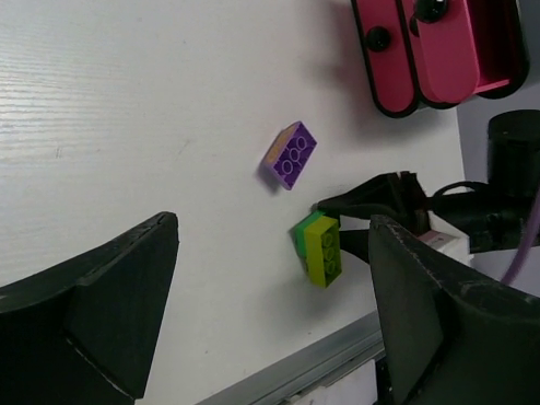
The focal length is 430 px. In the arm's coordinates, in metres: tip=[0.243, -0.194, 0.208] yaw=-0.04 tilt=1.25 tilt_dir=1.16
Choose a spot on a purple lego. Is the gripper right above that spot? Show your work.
Purple lego: at (291, 149)
Where the gripper would land: (62, 238)
Gap right in the picture: about 0.186 m
Gap up in the picture: about 0.090 m
Picture right, in the arm's axes = (cos(yaw), sin(yaw)) = (cos(-0.04), sin(-0.04)) = (0.999, -0.040)
Picture up, in the arm's axes = (-sin(yaw), cos(yaw)) = (0.040, 0.999)
Move = gap right * picture right + gap up * picture up = 0.186 * (0.999, -0.040) + 0.090 * (0.040, 0.999) = (0.189, 0.082) m
New position = tip + move = (0.243, -0.194) + (0.189, 0.082) = (0.432, -0.112) m
Length of the move = sqrt(0.189^2 + 0.082^2) = 0.206 m
Lined up (within 0.02 m)? 0.206 >= 0.02, so no
